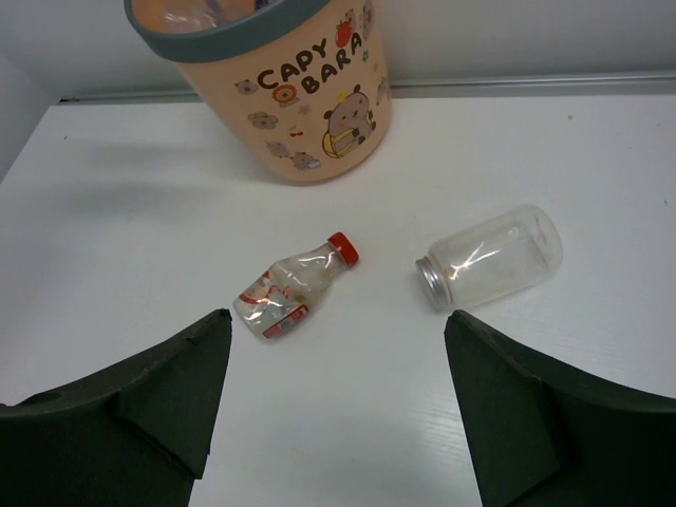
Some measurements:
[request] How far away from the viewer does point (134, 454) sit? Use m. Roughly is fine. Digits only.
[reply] 0.08
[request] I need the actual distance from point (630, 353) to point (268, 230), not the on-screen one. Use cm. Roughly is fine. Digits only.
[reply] 42
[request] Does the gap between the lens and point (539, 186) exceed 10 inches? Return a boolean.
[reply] True
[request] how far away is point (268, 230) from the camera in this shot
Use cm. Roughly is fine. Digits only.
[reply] 54
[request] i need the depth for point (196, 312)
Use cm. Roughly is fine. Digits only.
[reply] 52
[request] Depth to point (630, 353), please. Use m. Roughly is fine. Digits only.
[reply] 0.37
